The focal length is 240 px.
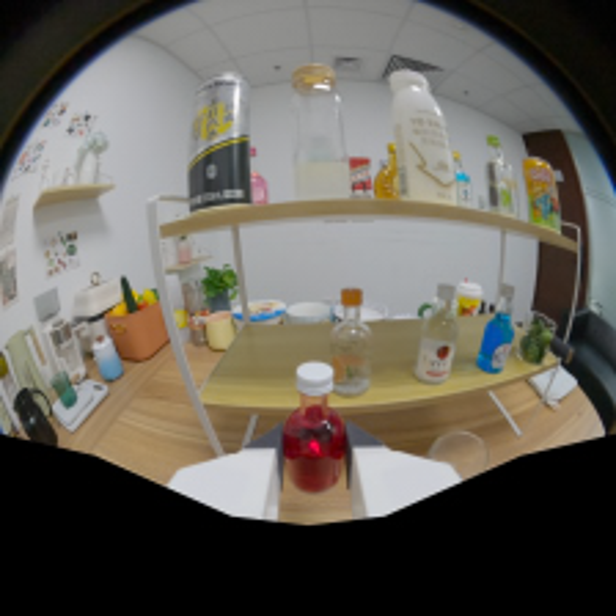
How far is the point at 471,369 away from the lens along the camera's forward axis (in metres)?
0.223

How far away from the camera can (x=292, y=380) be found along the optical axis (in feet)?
0.803

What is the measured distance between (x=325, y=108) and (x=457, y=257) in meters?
2.246

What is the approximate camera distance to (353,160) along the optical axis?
1.669m

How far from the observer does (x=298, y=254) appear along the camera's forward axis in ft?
6.434

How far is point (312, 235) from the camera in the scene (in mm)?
1903

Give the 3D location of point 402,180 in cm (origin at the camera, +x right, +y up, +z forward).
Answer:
(7.8, 10.7, 16.6)

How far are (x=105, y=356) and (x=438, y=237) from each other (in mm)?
2313

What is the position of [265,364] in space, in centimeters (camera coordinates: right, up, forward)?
(-5.1, -6.5, 27.6)

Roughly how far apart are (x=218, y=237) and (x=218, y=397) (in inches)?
77.77

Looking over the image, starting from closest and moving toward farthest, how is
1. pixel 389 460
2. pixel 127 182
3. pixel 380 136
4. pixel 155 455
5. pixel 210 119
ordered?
pixel 389 460
pixel 210 119
pixel 155 455
pixel 127 182
pixel 380 136

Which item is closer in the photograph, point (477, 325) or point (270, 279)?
point (477, 325)

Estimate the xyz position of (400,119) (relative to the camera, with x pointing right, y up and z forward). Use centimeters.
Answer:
(7.7, 15.9, 14.0)

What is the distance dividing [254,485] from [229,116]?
0.231 m

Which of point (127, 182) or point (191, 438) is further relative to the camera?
point (127, 182)

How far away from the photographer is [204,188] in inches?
6.01

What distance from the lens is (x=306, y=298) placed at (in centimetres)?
208.8

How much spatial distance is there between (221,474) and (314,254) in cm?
196.0

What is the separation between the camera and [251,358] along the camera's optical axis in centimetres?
29.1

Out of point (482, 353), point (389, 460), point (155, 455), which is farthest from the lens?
point (155, 455)

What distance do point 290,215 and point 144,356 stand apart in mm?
655

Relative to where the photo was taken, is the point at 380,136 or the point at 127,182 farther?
the point at 380,136

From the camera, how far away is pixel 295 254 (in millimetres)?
1962
